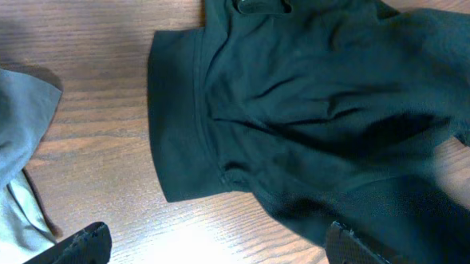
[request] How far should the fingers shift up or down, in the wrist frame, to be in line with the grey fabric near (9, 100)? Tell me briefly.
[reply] Move 0.5 inches up.
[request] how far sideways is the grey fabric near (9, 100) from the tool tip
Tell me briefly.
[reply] Probably 6.8 inches left.
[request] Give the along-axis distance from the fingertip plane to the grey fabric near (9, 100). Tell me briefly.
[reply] 5.3 inches ahead.
